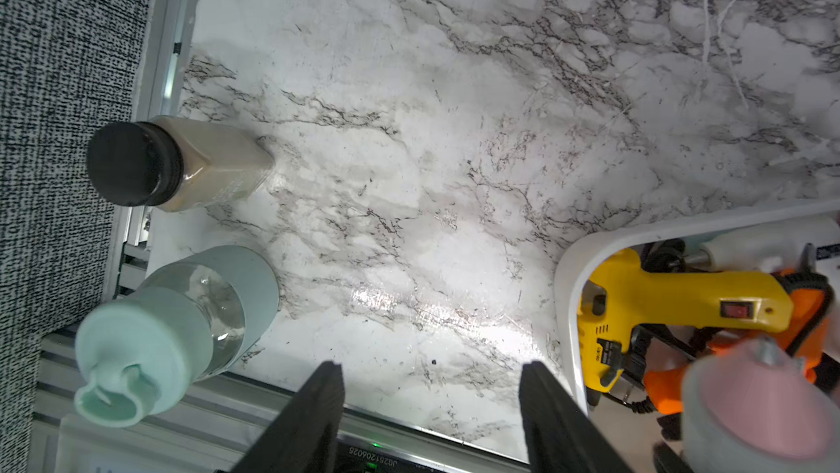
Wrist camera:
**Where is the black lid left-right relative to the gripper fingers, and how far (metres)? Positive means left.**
0.151

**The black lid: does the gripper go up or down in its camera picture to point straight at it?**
up

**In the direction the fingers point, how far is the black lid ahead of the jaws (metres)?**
0.094

